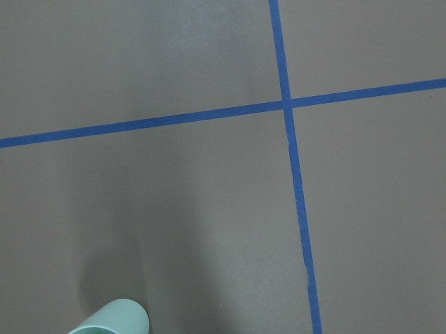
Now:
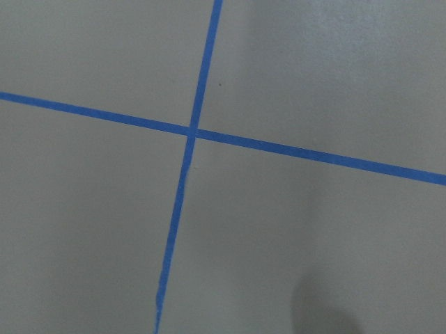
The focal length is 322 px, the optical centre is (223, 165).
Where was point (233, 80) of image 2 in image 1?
out of view
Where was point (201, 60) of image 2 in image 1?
out of view
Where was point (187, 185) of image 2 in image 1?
out of view
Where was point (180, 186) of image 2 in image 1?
out of view
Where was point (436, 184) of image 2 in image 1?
[126, 127]
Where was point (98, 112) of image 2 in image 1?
out of view
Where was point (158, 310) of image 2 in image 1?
out of view
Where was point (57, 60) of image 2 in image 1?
out of view
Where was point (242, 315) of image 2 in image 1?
[1, 303]
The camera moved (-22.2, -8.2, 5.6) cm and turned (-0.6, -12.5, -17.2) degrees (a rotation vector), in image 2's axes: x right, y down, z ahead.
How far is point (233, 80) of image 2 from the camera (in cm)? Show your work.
Same point in image 1: out of view, so can't triangulate
Estimated depth ≈ 36.2 cm
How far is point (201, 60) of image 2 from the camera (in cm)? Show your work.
Same point in image 1: out of view, so can't triangulate
Estimated depth ≈ 37.0 cm
